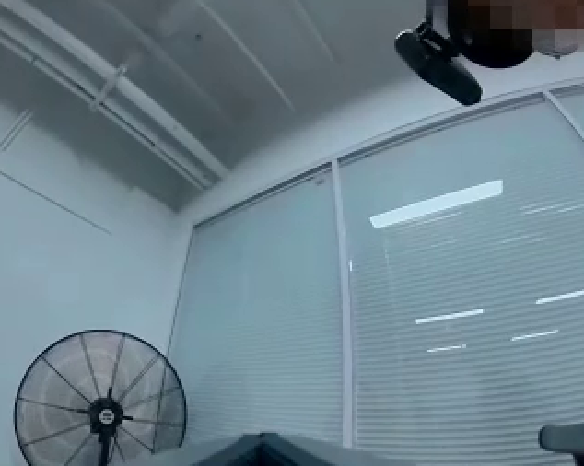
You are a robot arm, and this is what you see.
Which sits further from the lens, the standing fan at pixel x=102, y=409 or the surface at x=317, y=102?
The surface at x=317, y=102.

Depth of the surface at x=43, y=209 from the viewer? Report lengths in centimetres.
119.0 centimetres.

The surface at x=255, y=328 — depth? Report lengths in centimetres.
115.2 centimetres.

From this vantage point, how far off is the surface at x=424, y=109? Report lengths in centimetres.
130.8 centimetres.

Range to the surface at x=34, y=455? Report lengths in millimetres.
544 millimetres.

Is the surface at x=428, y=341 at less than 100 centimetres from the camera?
Yep.

